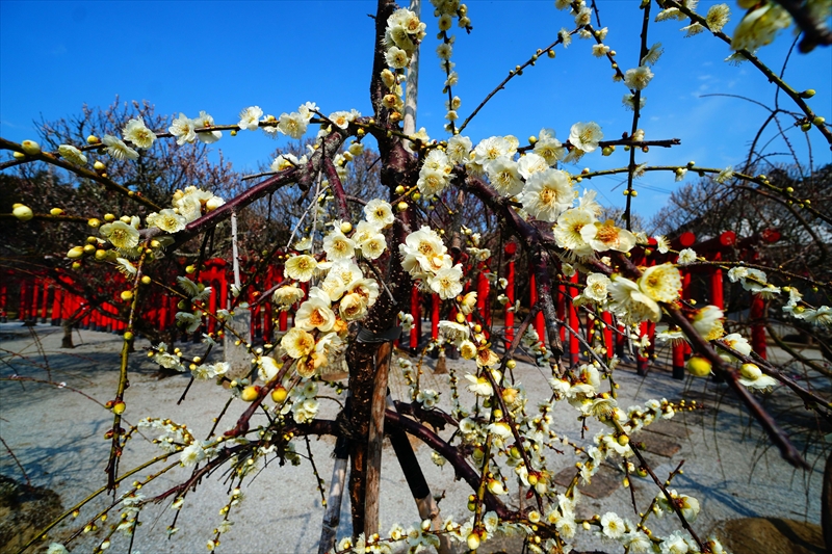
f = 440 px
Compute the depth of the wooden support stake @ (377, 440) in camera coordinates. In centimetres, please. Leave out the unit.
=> 136
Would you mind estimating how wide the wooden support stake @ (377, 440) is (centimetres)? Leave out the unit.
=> 4
